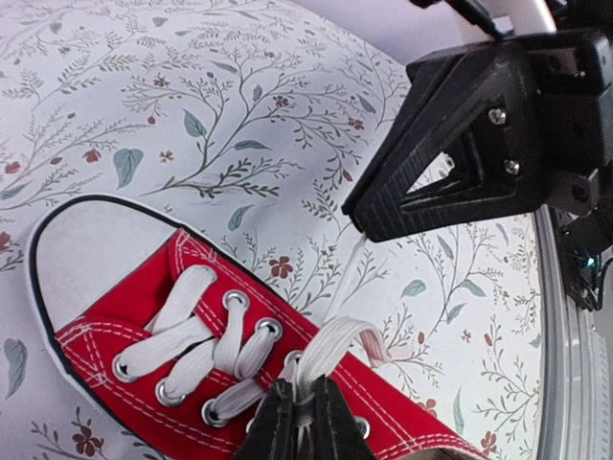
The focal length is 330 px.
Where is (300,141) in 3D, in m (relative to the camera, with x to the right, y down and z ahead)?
(-0.003, -0.066, 0.252)

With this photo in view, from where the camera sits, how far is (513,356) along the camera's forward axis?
0.211 meters

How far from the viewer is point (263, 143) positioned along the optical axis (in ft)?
0.770

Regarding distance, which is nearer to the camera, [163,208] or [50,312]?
[50,312]

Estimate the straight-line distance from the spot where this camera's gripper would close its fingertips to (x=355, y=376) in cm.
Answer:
2.3

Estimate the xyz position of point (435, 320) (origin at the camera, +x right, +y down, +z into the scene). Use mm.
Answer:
(89, 64, 202)

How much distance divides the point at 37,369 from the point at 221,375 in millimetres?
92

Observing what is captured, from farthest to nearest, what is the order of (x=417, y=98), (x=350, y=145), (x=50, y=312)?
(x=350, y=145), (x=417, y=98), (x=50, y=312)

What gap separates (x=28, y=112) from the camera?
16.7cm

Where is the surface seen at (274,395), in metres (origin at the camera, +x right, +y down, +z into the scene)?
(-0.008, 0.046, 0.080)

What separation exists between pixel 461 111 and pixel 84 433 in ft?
0.622

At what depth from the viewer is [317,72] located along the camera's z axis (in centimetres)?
33.5

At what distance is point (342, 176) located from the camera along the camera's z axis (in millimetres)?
247

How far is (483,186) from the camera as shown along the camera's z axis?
0.384 ft

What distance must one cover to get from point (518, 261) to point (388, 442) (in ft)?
0.903

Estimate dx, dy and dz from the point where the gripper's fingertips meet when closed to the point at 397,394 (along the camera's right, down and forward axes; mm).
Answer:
(34, 10, 12)

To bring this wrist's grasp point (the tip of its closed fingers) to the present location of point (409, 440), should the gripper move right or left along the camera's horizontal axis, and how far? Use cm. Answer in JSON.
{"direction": "right", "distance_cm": 3.6}

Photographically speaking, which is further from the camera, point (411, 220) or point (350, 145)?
point (350, 145)

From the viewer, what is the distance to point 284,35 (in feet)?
1.203

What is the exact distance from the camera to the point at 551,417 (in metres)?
0.190

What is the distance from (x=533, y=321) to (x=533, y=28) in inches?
10.17

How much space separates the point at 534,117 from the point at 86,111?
26.1 cm

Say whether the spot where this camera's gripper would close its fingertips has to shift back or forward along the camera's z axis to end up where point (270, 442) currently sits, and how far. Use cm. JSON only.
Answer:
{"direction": "back", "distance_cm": 3.3}

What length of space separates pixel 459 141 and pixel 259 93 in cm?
20.0

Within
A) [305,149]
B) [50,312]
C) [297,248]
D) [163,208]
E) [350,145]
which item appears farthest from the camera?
[350,145]

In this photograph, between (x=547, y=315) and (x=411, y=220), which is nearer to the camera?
(x=411, y=220)

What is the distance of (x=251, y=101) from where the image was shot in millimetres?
260
